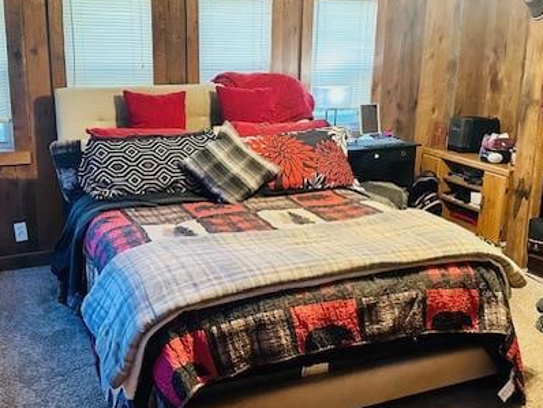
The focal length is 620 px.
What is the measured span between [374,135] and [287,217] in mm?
1882

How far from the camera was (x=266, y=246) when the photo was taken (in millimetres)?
2343

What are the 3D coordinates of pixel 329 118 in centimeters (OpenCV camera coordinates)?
(43, -64, 463)

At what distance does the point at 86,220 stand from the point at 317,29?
2.35 m

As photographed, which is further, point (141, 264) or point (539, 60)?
point (539, 60)

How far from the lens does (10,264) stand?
392cm

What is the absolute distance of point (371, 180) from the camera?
4327 mm

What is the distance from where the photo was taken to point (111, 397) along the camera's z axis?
7.34ft

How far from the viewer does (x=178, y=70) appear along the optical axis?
408cm

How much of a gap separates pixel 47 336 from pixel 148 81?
1770mm

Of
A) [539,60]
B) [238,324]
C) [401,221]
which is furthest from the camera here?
[539,60]

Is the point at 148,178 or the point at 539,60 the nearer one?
the point at 148,178

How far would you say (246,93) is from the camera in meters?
3.81

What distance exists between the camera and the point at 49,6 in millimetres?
3654

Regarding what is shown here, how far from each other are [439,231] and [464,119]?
2286 mm

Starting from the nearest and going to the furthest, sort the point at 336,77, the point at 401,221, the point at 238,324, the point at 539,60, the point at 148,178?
the point at 238,324 < the point at 401,221 < the point at 148,178 < the point at 539,60 < the point at 336,77

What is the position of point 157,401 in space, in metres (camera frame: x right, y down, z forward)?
(-0.35, 0.61, 1.94)

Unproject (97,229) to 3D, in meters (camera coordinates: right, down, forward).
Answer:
(-0.78, 0.12, 2.76)

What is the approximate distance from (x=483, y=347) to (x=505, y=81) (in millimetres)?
2708

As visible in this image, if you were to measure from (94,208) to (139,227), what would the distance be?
42cm

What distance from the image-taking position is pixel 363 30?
181 inches

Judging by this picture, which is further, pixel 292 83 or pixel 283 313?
pixel 292 83

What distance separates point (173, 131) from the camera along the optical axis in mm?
3536
